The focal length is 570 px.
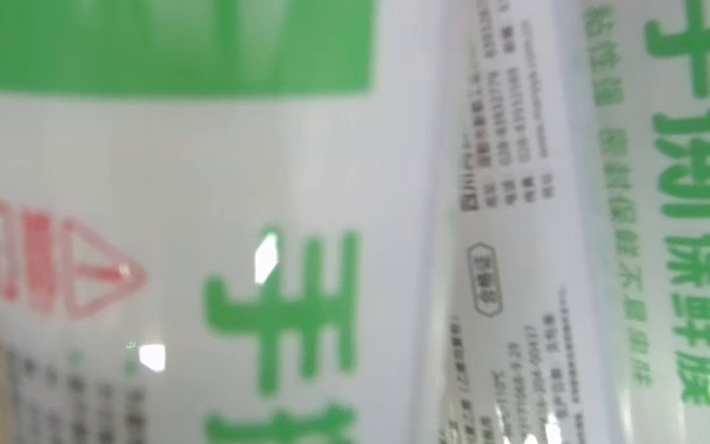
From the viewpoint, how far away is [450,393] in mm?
134

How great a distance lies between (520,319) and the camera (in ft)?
0.410

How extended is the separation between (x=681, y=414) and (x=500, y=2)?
9.2 cm

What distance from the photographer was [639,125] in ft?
0.447

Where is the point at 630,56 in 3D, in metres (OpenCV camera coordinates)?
(0.054, -0.033, 0.133)

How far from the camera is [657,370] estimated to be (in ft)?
0.489

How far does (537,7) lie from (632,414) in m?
0.090

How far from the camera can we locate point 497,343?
12.6 cm

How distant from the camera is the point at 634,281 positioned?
0.147 m

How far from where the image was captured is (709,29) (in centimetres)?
12.7

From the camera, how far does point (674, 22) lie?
5.04 inches

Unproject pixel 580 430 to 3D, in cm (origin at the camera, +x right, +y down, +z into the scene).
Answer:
(4.2, 3.8, 13.1)

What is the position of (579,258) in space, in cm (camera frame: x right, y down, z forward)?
(4.1, 0.6, 12.6)

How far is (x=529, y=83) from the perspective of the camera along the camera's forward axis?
0.118 metres
